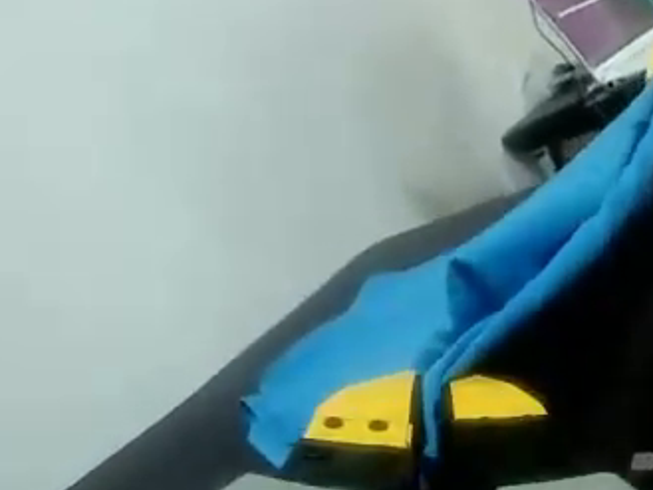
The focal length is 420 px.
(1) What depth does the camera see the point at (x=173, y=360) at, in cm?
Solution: 72.6 centimetres
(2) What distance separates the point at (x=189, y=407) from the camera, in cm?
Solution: 63.7 centimetres
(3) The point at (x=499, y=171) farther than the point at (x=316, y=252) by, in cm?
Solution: 36.5 centimetres
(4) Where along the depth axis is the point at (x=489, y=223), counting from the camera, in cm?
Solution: 59.4 centimetres
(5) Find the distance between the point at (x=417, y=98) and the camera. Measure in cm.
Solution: 116.1 centimetres
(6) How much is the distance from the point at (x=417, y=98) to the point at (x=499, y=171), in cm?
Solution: 38.5 centimetres
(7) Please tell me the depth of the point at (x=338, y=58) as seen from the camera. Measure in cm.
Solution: 104.1 centimetres
